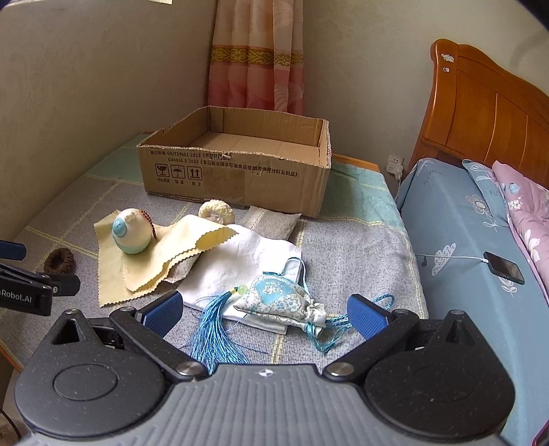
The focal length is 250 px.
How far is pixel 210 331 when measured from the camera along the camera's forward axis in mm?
194

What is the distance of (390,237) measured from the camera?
0.305 metres

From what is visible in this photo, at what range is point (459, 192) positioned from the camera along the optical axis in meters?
0.730

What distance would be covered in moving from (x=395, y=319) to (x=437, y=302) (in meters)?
0.712

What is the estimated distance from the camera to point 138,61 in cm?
43.7

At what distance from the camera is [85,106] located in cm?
34.8

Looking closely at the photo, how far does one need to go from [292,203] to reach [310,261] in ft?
0.259

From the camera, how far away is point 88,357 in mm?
51

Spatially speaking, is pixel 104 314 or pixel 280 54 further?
pixel 280 54

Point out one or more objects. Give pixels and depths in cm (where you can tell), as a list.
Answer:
- round blue-and-white toy (131, 232): 22.9 cm
- white cloth (240, 256): 24.7 cm
- blue pouch (280, 302): 19.8 cm
- small grey pillow (271, 220): 29.5 cm
- yellow cloth (154, 261): 23.3 cm
- cream hair tie (217, 210)

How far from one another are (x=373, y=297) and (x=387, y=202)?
199 mm

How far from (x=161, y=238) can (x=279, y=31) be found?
81.4 cm

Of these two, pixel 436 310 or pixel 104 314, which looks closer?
pixel 104 314

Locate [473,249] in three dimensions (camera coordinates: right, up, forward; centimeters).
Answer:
(54.0, -3.5, 50.3)

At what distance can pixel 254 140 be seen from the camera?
1.598ft

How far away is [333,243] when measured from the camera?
0.293 m

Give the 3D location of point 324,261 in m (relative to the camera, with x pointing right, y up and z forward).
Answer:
(0.064, -0.029, 0.276)

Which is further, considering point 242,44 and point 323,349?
point 242,44
